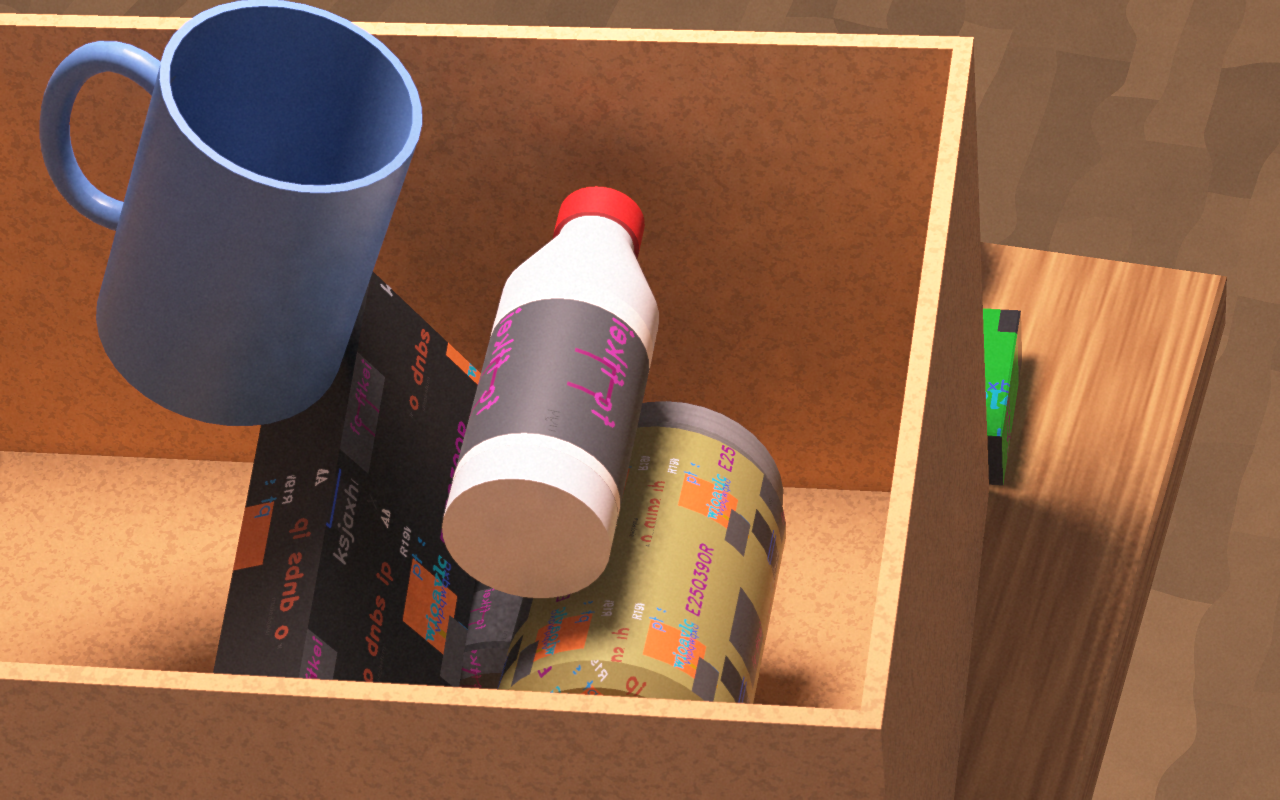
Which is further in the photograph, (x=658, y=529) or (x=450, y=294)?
(x=450, y=294)

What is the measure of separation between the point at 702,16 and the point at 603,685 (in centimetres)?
161.8

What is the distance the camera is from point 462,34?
1.228 m

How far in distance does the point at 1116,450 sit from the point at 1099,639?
0.312ft

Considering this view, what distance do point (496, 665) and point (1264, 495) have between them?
115.9 cm

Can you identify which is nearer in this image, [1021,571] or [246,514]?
[246,514]

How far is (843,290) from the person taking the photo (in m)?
1.286

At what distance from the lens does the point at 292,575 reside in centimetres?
117.7

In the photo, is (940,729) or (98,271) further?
(98,271)

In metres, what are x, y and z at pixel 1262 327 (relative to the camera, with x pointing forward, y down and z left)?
(2.410, -0.049, -0.417)

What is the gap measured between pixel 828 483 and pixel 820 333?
79mm

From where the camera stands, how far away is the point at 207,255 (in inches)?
44.39

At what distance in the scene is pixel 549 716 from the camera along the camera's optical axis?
1.013m

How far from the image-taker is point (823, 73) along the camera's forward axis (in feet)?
3.986

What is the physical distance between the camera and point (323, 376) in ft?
3.910

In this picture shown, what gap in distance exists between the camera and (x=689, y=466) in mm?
1203

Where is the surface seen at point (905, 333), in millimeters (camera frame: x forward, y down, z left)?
(1296, -24, -96)

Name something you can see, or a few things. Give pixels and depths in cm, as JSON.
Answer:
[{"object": "bottle", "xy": [557, 407], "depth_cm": 113.6}]
